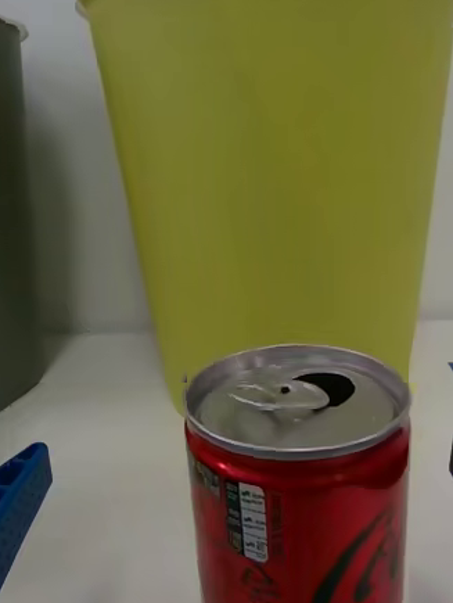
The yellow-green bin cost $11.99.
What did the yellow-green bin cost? The yellow-green bin cost $11.99.
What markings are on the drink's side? It has dark script lettering and a panel of small white labels.
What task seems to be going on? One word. Grasping
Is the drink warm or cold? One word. Unknown
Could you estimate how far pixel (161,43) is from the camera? 227 mm, roughly.
